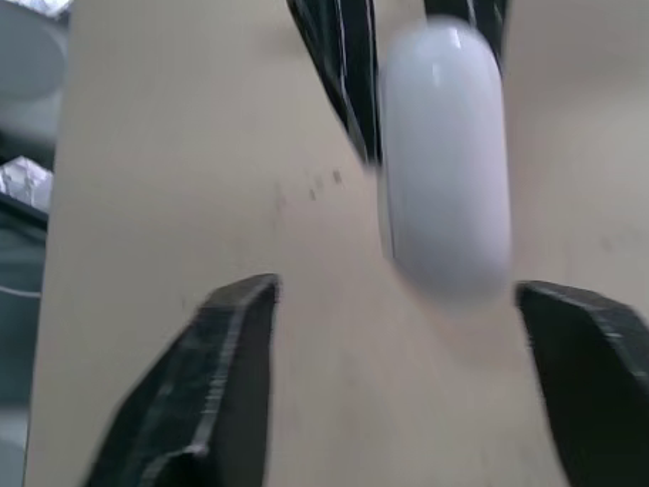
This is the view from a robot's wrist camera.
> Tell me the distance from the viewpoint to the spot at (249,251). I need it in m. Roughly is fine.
0.16 metres.
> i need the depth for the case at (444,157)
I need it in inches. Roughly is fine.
3 inches.
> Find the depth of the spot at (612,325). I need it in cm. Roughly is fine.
7 centimetres.
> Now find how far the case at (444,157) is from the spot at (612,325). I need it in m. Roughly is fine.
0.03 metres.
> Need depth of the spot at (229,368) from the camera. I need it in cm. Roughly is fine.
7 centimetres.
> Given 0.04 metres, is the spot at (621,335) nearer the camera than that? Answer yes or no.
No.
